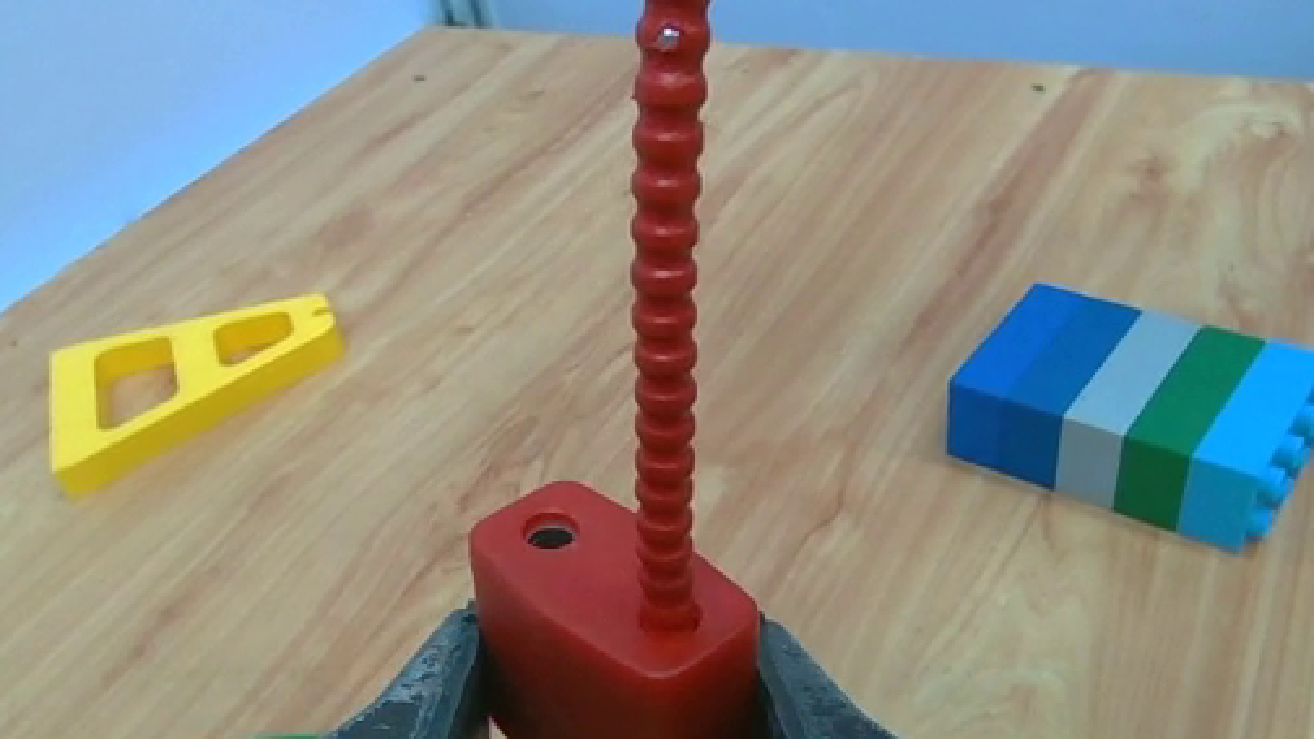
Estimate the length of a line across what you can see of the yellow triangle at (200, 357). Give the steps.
Actual span ≈ 12.4 cm
Edges: (53, 431), (323, 296)
Apparent span = √((323 - 53)² + (431 - 296)²) = 302 px
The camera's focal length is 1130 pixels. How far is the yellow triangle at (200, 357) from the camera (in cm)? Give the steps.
Depth = focal length · actual span / apparent span = 1130 · 12.4 / 302 = 46.4 cm
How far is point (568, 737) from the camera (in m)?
0.12
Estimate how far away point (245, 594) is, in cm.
39.0
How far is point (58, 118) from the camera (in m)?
0.59
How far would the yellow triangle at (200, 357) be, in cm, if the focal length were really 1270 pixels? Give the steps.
Depth = focal length · actual span / apparent span = 1270 · 12.4 / 302 = 52.1 cm
